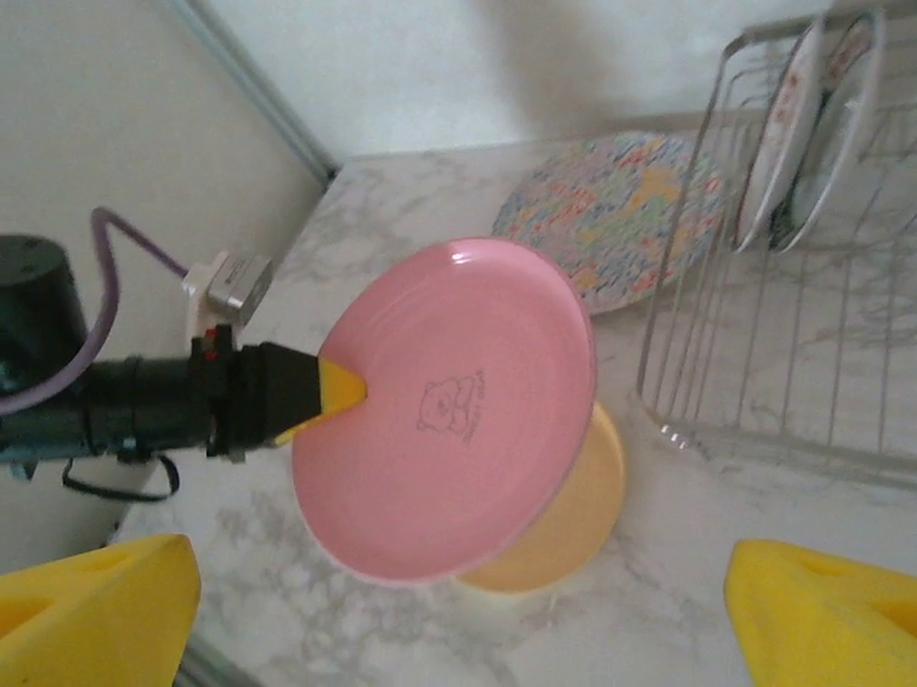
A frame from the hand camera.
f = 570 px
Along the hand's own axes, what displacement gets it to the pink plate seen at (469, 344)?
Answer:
right by 0.3cm / down by 6.6cm / forward by 23.7cm
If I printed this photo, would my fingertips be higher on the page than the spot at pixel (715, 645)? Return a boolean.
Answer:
true
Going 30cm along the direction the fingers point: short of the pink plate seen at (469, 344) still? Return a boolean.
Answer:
false
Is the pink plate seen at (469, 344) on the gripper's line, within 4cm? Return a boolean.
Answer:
false
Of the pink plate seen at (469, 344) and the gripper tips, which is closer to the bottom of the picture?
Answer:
the gripper tips
